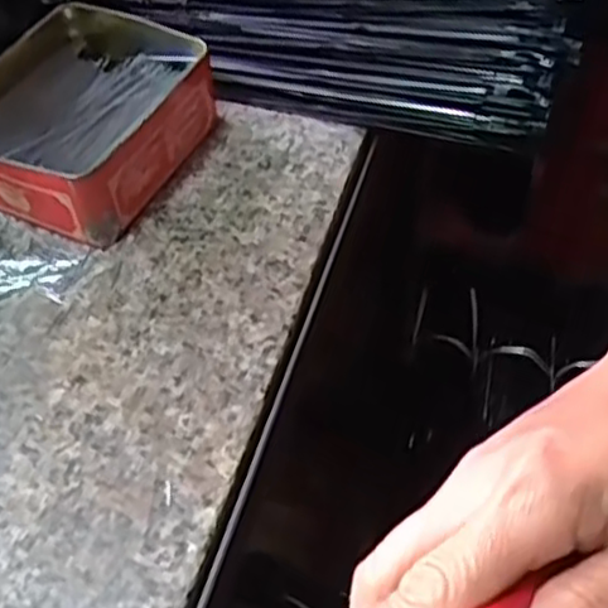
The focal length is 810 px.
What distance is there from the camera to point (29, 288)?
39.5 centimetres

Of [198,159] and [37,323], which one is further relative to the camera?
[198,159]

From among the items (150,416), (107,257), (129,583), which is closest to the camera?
(129,583)

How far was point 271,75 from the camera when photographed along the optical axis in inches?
18.47

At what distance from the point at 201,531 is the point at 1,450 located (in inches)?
3.60

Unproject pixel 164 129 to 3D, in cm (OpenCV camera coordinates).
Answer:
(-7.2, -9.0, 42.2)

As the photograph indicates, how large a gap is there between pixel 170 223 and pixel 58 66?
12.7 centimetres

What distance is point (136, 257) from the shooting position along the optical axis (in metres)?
0.404

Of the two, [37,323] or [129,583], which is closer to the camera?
[129,583]

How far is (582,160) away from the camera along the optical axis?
110.9cm

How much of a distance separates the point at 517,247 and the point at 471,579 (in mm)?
1130

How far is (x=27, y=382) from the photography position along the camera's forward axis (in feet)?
1.195

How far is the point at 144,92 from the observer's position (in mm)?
437

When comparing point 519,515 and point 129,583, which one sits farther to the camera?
point 129,583

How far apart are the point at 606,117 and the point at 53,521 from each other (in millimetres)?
904

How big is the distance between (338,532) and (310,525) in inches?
1.37

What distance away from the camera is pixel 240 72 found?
47.1cm

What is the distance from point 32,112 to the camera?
0.438m

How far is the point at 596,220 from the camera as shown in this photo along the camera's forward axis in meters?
1.264

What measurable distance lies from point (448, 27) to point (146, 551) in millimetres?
322

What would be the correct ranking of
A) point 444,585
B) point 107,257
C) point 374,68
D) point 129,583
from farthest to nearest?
point 374,68, point 107,257, point 129,583, point 444,585

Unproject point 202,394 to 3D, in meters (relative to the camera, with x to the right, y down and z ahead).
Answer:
(-0.044, 0.039, 0.357)

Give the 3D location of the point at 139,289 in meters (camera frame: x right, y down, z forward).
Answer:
(-0.078, -0.007, 0.393)
